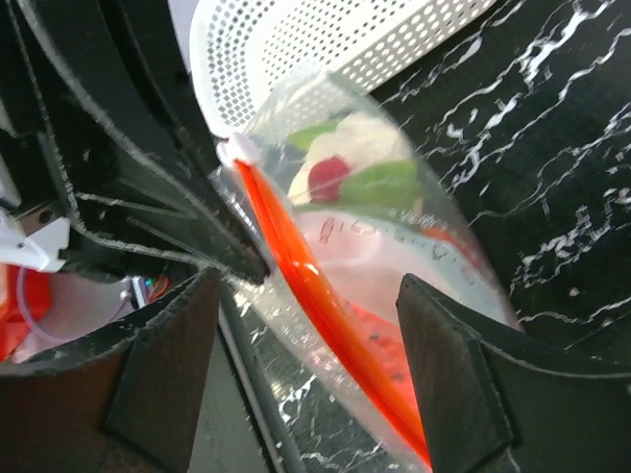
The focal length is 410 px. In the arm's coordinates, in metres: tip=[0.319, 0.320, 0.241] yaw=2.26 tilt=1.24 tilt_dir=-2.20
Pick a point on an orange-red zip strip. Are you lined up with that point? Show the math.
Orange-red zip strip: at (310, 291)
Spot straight below the gripper: (303, 280)
Offset right in the image: about 0.004 m
Offset up in the image: about -0.005 m
Image right, in the arm's axes = (cos(yaw), sin(yaw)) = (cos(2.26), sin(2.26)) = (-0.636, 0.772)
Image up, in the arm's axes = (-sin(yaw), cos(yaw)) = (-0.772, -0.636)
Move = offset right * image right + offset up * image up = 0.004 * (-0.636, 0.772) + (-0.005) * (-0.772, -0.636) = (0.001, 0.006) m
New position = tip + move = (0.319, 0.320) + (0.001, 0.006) = (0.320, 0.326) m
Length of the move = sqrt(0.001^2 + 0.006^2) = 0.006 m
Lined up (within 0.02 m)? 0.006 < 0.02, so yes
